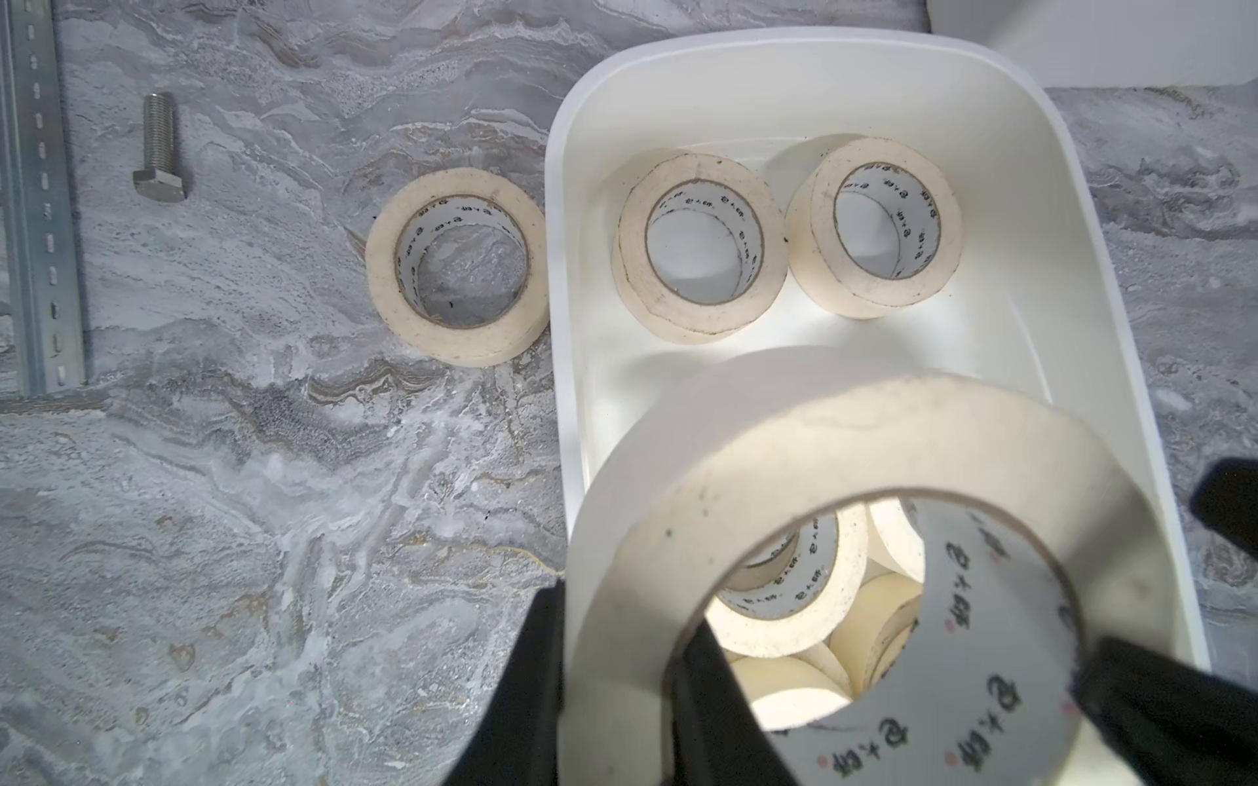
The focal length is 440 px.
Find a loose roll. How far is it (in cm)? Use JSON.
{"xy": [470, 342], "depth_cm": 26.2}
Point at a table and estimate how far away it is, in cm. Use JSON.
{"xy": [203, 510], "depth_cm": 26.6}
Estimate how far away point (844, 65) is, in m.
0.271
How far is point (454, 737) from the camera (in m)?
0.266
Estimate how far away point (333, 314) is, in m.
0.290
